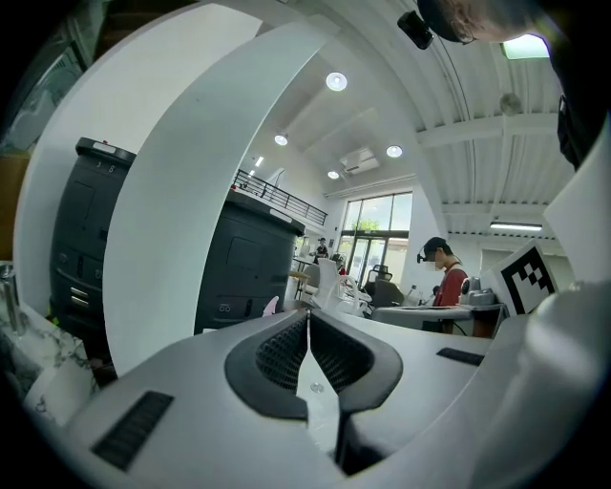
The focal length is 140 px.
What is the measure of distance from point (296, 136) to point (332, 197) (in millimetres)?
3608

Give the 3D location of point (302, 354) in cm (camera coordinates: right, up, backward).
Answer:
(-0.3, -8.5, -9.4)

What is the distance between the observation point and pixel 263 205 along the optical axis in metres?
0.565

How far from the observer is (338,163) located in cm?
584.8

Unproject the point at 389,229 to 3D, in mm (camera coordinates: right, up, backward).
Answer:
(3387, 546, -5330)

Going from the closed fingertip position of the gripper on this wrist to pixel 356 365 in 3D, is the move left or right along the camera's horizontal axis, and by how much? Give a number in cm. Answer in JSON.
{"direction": "right", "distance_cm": 1.9}

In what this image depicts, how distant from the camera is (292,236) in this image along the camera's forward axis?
2.640ft

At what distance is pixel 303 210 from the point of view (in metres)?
6.920

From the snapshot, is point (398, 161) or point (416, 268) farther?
point (398, 161)

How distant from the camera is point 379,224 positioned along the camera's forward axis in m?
5.732

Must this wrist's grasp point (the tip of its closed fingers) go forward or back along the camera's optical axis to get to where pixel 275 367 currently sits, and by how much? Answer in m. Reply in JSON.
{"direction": "back", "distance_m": 0.042}

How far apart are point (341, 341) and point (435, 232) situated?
218.22 inches

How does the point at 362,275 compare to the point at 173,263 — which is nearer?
the point at 173,263

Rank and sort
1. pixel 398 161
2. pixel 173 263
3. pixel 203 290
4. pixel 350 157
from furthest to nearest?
1. pixel 350 157
2. pixel 398 161
3. pixel 203 290
4. pixel 173 263

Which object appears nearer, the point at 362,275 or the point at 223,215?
the point at 223,215

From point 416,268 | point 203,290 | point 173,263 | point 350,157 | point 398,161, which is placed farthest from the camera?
point 350,157

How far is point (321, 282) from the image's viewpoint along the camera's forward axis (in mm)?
1645

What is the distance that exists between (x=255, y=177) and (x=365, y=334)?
6.616m

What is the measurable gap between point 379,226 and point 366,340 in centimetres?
647.4

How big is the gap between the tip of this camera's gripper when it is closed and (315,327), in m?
0.017

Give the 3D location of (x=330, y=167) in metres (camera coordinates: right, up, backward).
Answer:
(1.159, 3.527, -6.225)

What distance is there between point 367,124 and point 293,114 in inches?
96.54

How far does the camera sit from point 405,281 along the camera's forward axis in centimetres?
412.8

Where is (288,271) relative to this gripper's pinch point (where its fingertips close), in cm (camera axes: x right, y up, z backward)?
(-10.6, -11.1, -70.8)

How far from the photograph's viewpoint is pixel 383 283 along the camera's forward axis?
180.8 cm

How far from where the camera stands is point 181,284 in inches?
8.86

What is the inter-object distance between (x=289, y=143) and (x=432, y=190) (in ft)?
18.756
